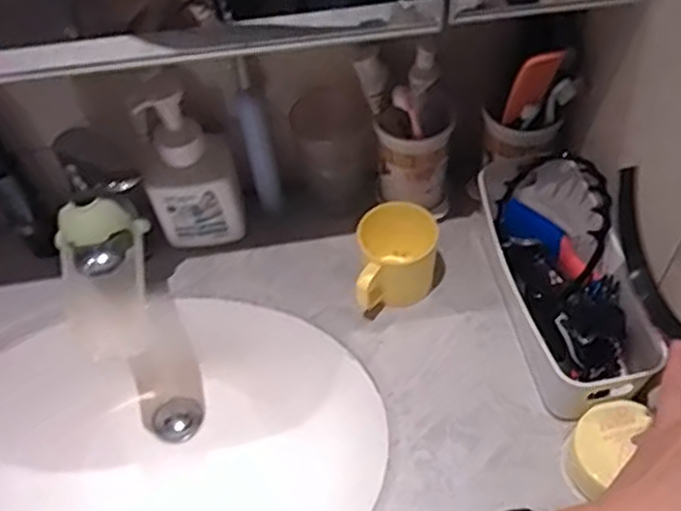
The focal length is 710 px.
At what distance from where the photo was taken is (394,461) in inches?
24.49

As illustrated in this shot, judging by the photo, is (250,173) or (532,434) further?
(250,173)

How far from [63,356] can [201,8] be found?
52.8cm

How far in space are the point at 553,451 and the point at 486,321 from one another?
0.149 metres

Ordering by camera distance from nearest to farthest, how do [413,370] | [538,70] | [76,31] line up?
[538,70] → [413,370] → [76,31]

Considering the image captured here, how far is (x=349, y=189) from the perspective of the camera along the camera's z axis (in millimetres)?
773

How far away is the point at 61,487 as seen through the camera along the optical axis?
0.789m

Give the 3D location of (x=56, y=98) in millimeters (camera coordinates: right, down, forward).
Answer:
(-254, -140, 686)

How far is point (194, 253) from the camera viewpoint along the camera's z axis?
31.32 inches

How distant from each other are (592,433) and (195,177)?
442 mm

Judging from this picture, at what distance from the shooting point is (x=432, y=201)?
0.783 metres

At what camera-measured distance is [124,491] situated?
0.799m

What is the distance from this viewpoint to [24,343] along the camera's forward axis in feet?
2.486

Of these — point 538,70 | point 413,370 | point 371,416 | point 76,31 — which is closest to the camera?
point 538,70

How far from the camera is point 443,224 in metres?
0.783

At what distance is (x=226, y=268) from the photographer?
778mm

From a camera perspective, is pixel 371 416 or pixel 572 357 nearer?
pixel 572 357

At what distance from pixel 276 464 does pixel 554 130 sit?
46.8cm

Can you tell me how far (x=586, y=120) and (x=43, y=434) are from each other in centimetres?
65.4

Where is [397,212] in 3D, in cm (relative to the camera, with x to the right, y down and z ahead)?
(5.8, -4.2, 71.9)

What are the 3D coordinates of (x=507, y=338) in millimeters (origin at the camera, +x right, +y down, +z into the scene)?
(165, 81, 688)

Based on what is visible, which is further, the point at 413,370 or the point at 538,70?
the point at 413,370

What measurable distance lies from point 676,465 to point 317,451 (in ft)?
1.629
